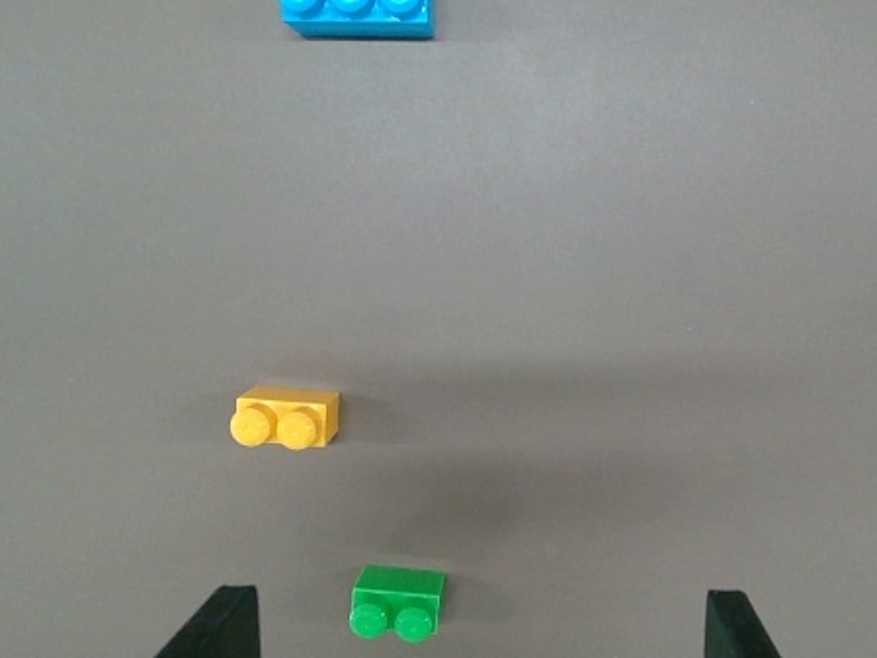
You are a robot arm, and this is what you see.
**Question:** Could you work out how far sideways the hand has to go to line up with the block located at [325, 4]?
Options: 122 millimetres to the left | 122 millimetres to the right
**Answer:** 122 millimetres to the left

**Question:** I want to point straight at the block located at [325, 4]. In my camera view, up or down?
Options: up | down
**Answer:** up

**Question:** What's the forward offset of the green brick from the fingertips along the tool axis?
Options: 210 millimetres | 366 millimetres | 121 millimetres | 636 millimetres
**Answer:** 366 millimetres

